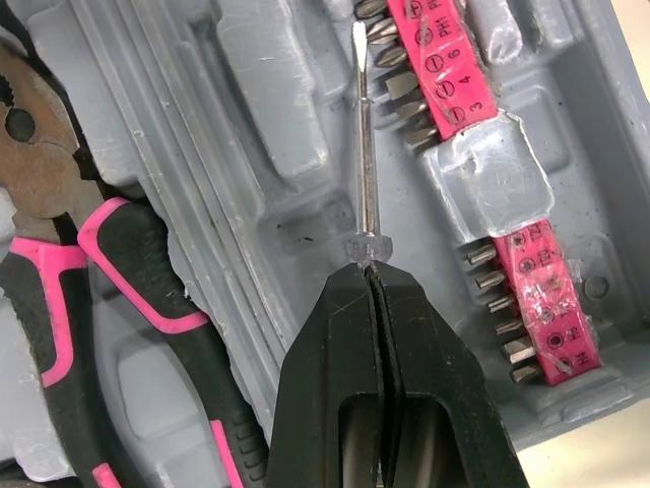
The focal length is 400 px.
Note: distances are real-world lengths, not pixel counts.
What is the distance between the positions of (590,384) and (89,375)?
14.4 centimetres

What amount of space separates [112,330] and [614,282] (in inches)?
6.07

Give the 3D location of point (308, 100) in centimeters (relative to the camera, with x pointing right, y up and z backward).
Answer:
(-0.6, 4.0, -11.5)

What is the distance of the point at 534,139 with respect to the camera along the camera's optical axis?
0.12 metres

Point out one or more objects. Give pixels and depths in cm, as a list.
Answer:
- thin screwdriver [363,133]: 11.6 cm
- pink bit strip [452,81]: 11.2 cm

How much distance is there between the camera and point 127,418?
117 millimetres

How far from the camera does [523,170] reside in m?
0.11

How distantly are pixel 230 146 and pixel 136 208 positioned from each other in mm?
32

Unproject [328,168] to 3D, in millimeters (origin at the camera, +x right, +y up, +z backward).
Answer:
(0, 21, -117)

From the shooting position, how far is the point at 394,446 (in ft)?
0.20

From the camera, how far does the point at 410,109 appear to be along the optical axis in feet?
0.38

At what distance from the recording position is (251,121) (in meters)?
0.12

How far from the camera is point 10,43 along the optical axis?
11.1 cm

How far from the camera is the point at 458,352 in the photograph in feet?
0.21

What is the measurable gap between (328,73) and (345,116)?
0.52 inches
